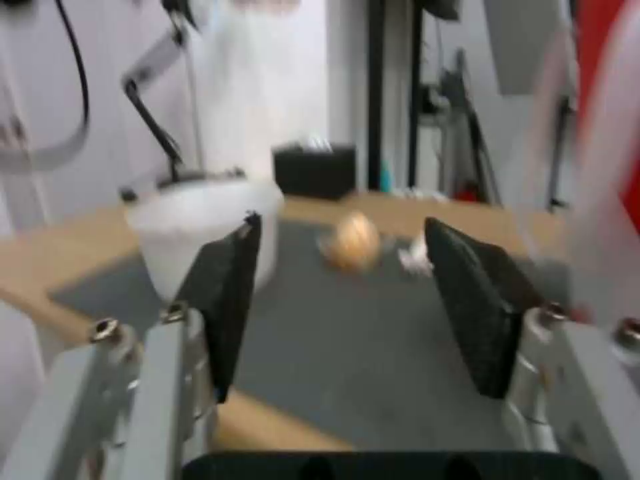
Prompt: Give me the depth of the spot at pixel <24, 255>. In cm, please.
Response: The depth is 63.1 centimeters.

Prompt: Tell me the distance from the viewpoint to the spot at pixel <317, 221>. In cm, please.
Response: 72.0 centimeters.

Prompt: What is the depth value of the spot at pixel <369, 199> (cm)?
Response: 83.3 centimeters or so.

Prompt: For this photo, is the spot at pixel <443, 335> or the spot at pixel <225, 146> closer to the camera?
Response: The spot at pixel <443, 335>, by the look of it.

Prompt: depth of the spot at pixel <111, 145>
In cm, please.
Response: It's 127.4 centimeters away.

Prompt: From the camera's point of view, is the spot at pixel <126, 105> more than 60 centimeters away?
Response: Yes

